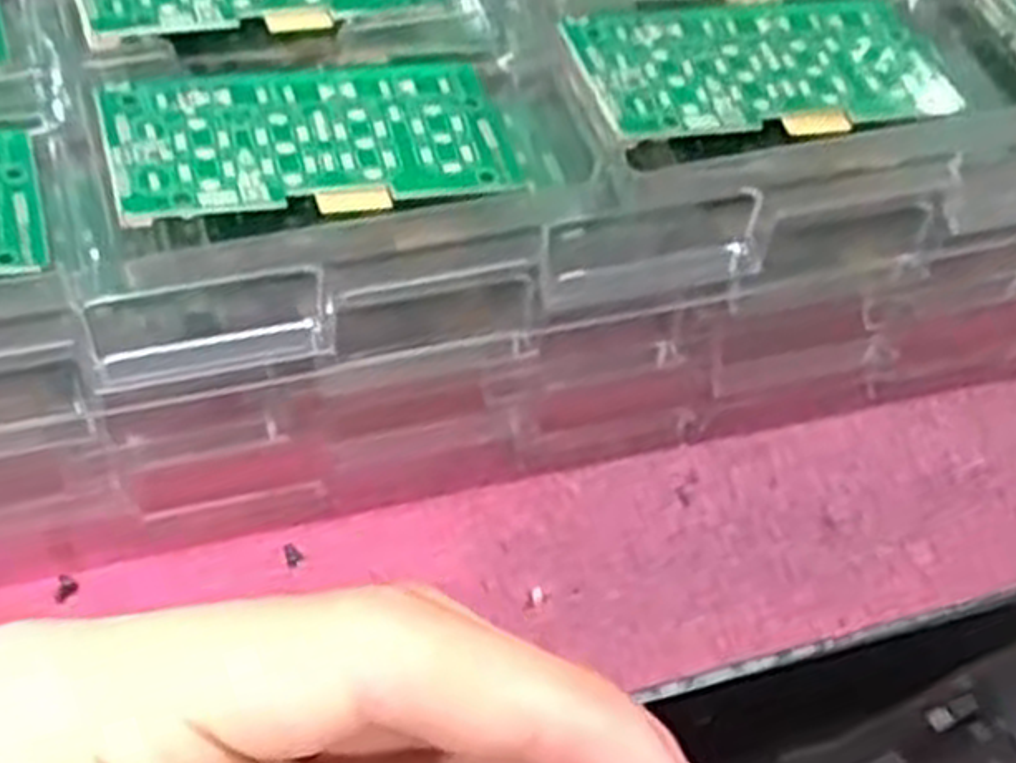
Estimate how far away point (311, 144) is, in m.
0.30
